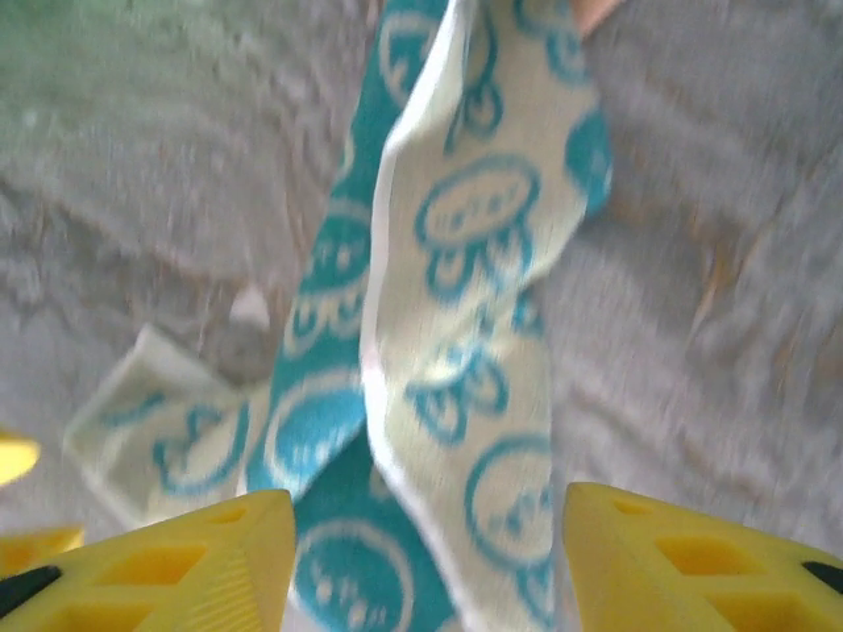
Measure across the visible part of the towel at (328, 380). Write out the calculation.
Actual span ≈ 22.4 cm
Edges: (301, 603), (369, 62)
Apparent span = √((369 - 301)² + (603 - 62)²) = 545 px
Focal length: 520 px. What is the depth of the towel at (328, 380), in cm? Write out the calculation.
Depth = focal length × actual span / apparent span = 520 × 22.4 / 545 = 21.4 cm
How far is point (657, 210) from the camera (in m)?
0.202
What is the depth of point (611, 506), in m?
0.080
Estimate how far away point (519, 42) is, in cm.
20.9
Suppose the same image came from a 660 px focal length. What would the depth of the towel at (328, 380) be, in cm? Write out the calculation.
Depth = focal length × actual span / apparent span = 660 × 22.4 / 545 = 27.1 cm
